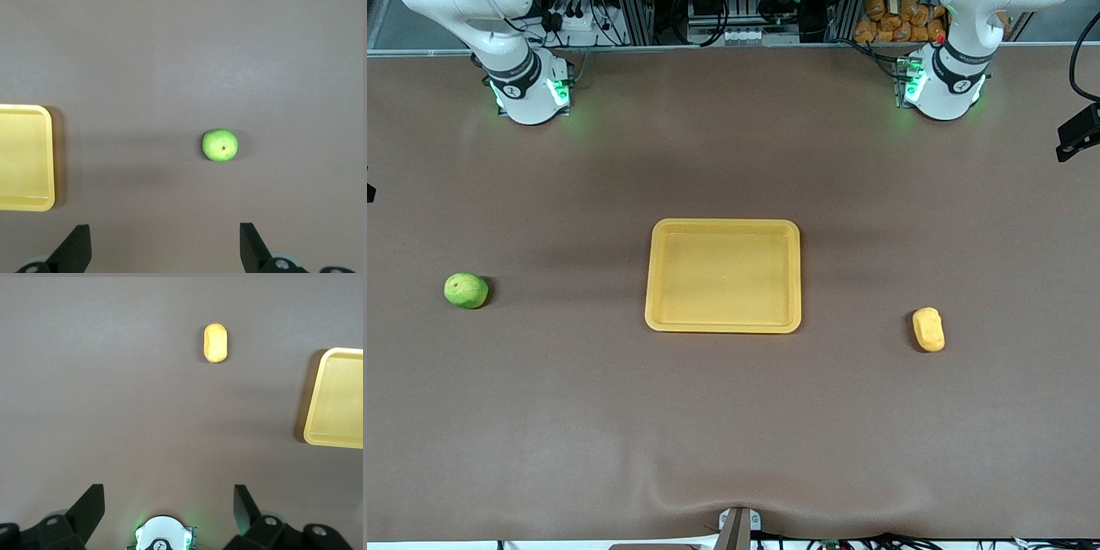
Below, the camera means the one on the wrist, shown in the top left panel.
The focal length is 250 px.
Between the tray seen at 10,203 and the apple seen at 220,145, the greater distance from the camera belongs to the tray.
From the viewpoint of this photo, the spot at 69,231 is 0.664 m away.
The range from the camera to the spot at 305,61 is 0.575 m.
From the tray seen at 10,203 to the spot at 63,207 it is 0.129 m.
